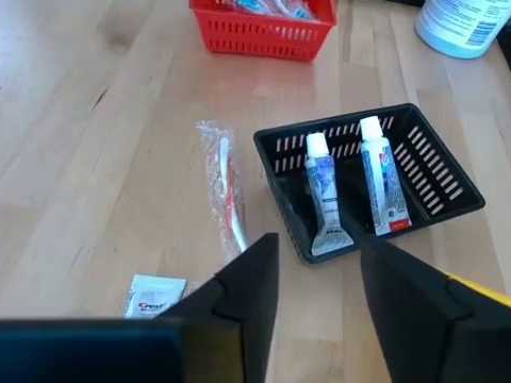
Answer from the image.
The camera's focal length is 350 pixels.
the black basket at (x=443, y=196) sideways distance from gripper: 119 millimetres right.
gripper translation to the red basket at (x=236, y=32): 68 millimetres left / 83 millimetres up / 300 millimetres forward.
tool tip to the black basket at (x=443, y=196) along axis: 178 millimetres.
